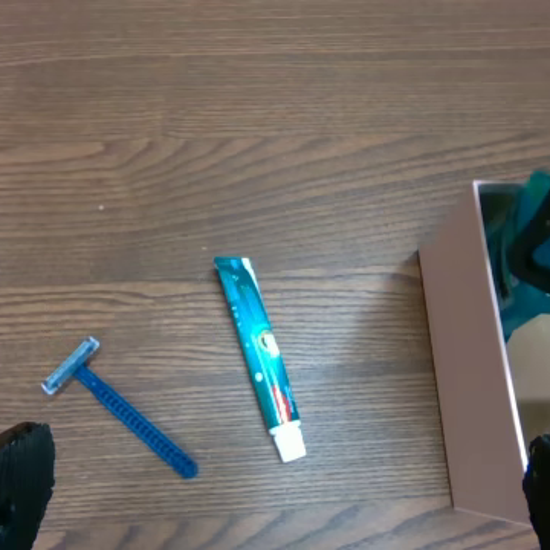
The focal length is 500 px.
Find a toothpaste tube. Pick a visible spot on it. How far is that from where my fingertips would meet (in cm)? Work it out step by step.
Where the fingertips would meet: pixel (282, 452), depth ≈ 9.5 cm
Toothpaste tube: pixel (263, 359), depth ≈ 32.7 cm
Ahead = object depth - fingertip depth = 32.7 - 9.5 = 23.2 cm
Right of the fingertips ≈ -1.5 cm
Down from the fingertips ≈ 2.1 cm
Total distance = √(ahead² + right² + down²) = √(23.2² + (-1.5)² + 2.1²) = 23.3 cm
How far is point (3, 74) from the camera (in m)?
0.42
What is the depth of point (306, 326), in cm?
35.9
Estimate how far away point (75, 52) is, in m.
0.43
